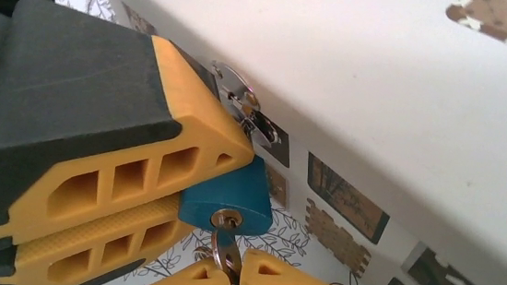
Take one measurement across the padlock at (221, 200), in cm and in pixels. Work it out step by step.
Actual size ≈ 2.5 cm
Edge pixels: (180, 206), (268, 194)
Apparent size = √((268 - 180)² + (206 - 194)²) = 89 px
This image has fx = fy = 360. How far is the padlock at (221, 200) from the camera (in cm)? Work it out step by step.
Distance from the camera = focal length × actual size / apparent size = 360 × 2.5 / 89 = 10.1 cm
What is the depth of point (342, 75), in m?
0.08
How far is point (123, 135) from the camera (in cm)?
6.4
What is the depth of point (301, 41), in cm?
9.0
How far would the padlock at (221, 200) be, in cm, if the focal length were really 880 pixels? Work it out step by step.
Distance from the camera = focal length × actual size / apparent size = 880 × 2.5 / 89 = 24.7 cm
